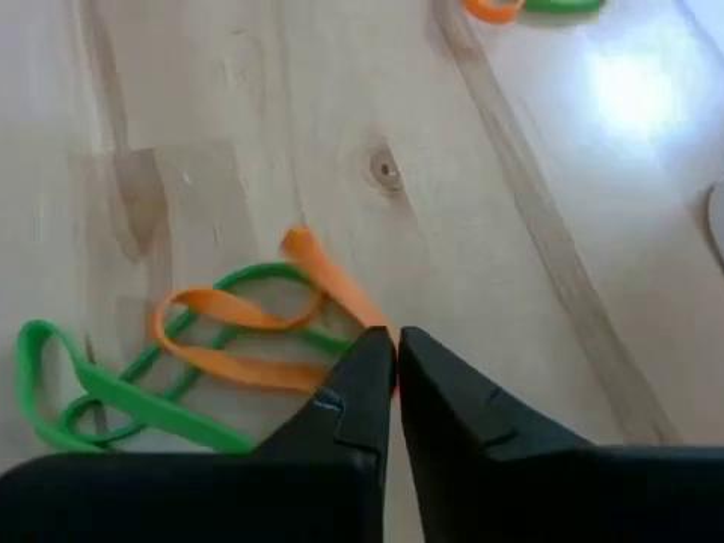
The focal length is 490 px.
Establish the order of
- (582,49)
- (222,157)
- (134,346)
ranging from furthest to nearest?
(582,49)
(222,157)
(134,346)

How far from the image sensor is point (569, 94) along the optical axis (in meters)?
0.164

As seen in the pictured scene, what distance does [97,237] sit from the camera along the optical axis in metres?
0.121

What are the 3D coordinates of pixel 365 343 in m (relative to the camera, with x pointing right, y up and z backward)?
(0.001, -0.014, -0.095)

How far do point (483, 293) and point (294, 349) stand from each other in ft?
0.171

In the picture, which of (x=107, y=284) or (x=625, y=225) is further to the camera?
(x=625, y=225)

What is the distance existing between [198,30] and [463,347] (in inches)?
4.83

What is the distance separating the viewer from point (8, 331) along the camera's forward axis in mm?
110

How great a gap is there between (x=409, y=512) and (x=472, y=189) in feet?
0.287

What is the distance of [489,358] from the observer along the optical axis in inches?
4.96

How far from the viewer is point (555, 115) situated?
159mm

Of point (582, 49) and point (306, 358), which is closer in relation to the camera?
point (306, 358)

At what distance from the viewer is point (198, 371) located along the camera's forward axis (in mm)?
113

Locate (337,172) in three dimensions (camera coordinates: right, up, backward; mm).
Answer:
(-7, 28, -139)

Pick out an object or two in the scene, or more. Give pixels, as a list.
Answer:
- green rubber band (101, 383)
- orange rubber band (255, 322)

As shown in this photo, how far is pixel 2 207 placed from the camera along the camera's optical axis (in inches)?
4.73

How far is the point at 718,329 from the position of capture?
14.0 centimetres

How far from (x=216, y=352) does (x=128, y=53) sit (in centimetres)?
9.4
